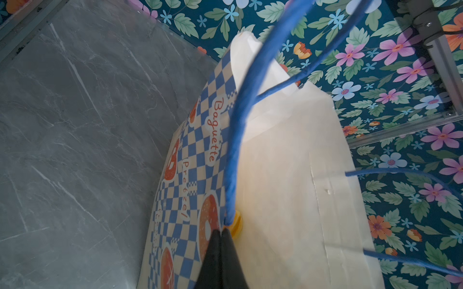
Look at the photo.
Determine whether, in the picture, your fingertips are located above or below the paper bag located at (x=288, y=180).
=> Below.
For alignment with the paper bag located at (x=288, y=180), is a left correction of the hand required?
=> No.
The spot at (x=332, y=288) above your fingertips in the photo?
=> No.
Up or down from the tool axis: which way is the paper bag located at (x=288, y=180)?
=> Down.
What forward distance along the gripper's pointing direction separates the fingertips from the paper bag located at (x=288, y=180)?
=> 13.3 cm.
